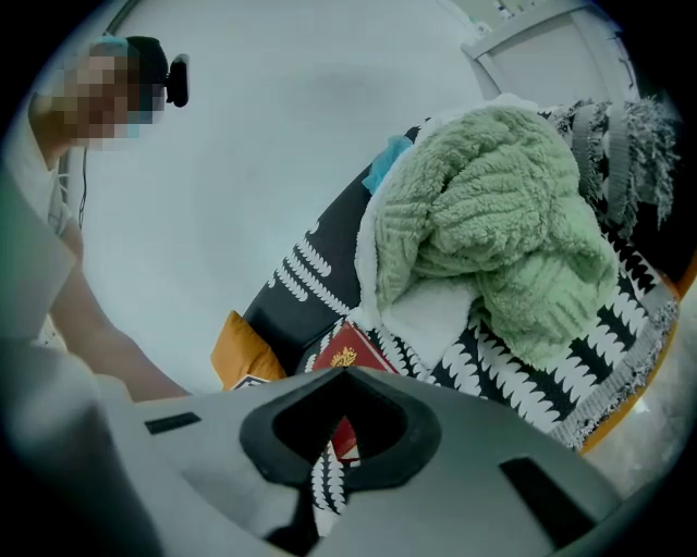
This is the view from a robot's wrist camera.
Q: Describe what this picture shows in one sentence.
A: A gripper's camera looks over a black-and-white patterned throw with a crumpled light green fluffy blanket and a dark red booklet on it, while a person in a cap stands at the left.
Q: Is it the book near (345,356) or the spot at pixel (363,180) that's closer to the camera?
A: book near (345,356)
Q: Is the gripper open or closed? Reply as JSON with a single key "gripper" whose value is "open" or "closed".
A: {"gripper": "closed"}
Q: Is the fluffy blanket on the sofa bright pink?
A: No, it's light green.
